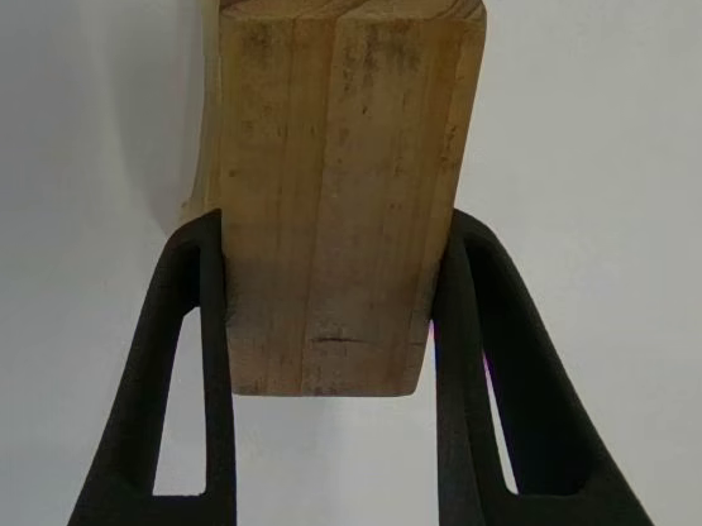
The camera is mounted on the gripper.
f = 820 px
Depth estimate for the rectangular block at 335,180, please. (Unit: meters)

~0.115 m

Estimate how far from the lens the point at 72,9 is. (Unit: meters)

~0.151 m

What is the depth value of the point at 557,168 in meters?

~0.202 m

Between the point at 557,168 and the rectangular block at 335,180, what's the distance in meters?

~0.102 m

